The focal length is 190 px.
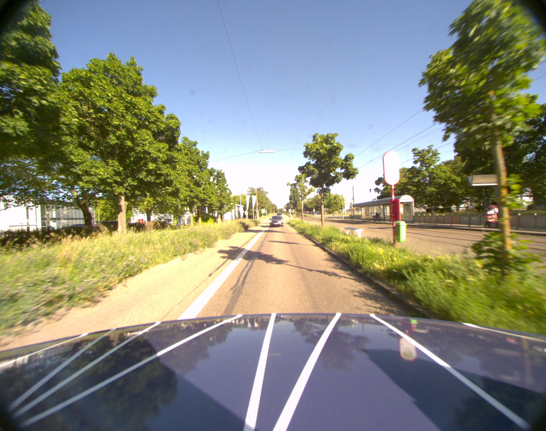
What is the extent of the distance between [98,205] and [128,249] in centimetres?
3094

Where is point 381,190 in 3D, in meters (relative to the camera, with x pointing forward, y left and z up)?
(49.89, -27.90, 6.99)

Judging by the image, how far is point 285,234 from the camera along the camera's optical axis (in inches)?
637

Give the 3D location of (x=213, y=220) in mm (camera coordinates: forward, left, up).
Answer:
(39862, 12517, -568)

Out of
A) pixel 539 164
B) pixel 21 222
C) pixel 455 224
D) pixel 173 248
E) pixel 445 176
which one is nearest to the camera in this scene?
pixel 173 248

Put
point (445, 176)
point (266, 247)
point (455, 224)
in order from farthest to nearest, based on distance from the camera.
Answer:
point (445, 176), point (455, 224), point (266, 247)

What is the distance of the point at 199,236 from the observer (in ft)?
34.0

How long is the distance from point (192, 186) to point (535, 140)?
1549 inches

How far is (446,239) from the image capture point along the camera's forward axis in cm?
1011

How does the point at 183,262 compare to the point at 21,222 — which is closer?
the point at 183,262

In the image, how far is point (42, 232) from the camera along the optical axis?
52.4 ft

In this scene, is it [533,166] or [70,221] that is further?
[70,221]

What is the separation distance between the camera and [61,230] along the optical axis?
52.7 feet

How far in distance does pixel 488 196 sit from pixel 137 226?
54056 mm

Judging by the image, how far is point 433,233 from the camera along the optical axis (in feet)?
41.5

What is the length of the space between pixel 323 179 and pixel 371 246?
7173 mm

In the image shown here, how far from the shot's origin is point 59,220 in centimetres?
4657

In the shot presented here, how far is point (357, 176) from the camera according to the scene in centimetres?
1261

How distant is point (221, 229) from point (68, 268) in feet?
31.7

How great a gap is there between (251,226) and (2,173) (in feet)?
64.4

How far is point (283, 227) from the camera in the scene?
25.9 m

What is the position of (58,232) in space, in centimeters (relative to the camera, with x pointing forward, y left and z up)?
(1588, 1785, -123)

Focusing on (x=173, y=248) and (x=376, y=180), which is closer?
(x=173, y=248)
